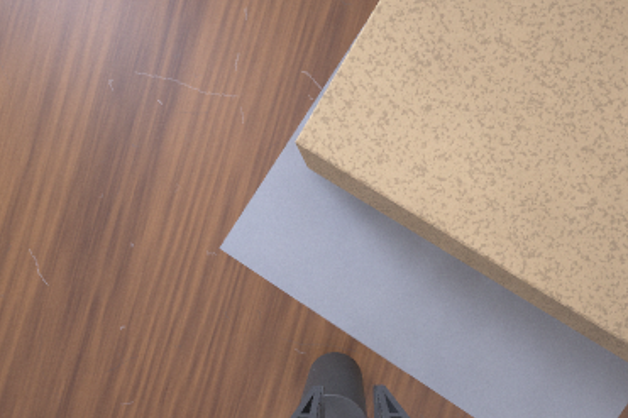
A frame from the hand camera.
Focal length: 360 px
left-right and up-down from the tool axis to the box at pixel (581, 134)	right by 8.0 centimetres; up by 9.1 centimetres
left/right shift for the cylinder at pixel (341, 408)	left by 0.3 centimetres
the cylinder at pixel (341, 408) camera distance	12.8 centimetres
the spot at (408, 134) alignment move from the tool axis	right by 2.1 centimetres; up by 9.2 centimetres
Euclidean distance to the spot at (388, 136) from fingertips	9.3 centimetres
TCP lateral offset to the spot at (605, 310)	right by 9.0 centimetres
